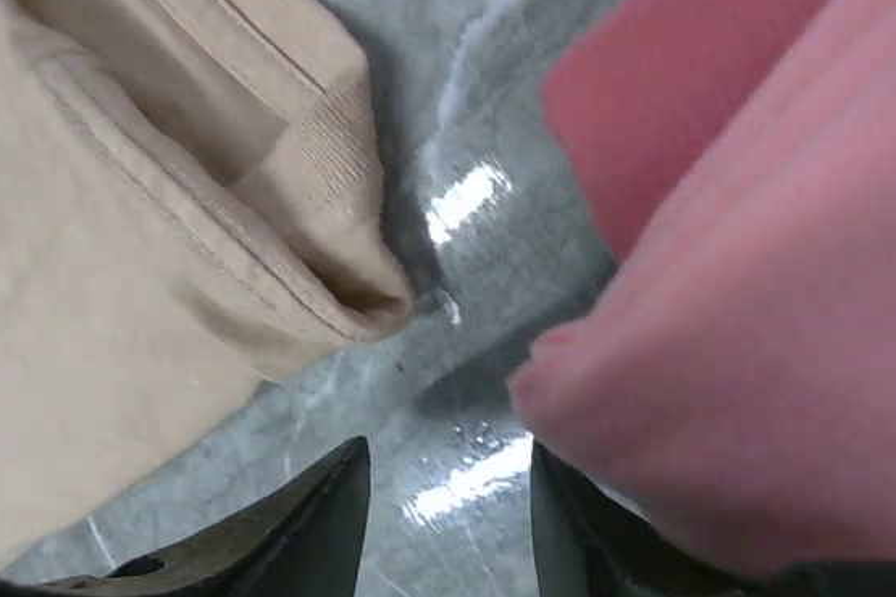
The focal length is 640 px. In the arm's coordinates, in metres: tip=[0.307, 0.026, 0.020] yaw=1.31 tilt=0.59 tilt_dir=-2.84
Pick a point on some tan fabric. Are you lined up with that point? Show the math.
Tan fabric: pixel (160, 171)
Spot straight below the gripper: (462, 437)
Offset right in the picture ≈ -0.048 m
Offset up in the picture ≈ 0.065 m
Picture right, in the arm's axes = (cos(yaw), sin(yaw)) = (cos(1.31), sin(1.31)) = (0.258, 0.966)
Picture up, in the arm's axes = (-sin(yaw), cos(yaw)) = (-0.966, 0.258)
Move = offset right × picture right + offset up × picture up = -0.048 × (0.258, 0.966) + 0.065 × (-0.966, 0.258) = (-0.075, -0.030) m
New position = tip + move = (0.307, 0.026) + (-0.075, -0.030) = (0.232, -0.004) m
Distance to move = √((-0.075)² + (-0.030)²) = 0.081 m
Lined up (within 0.02 m)? 0.081 ≥ 0.02, so no
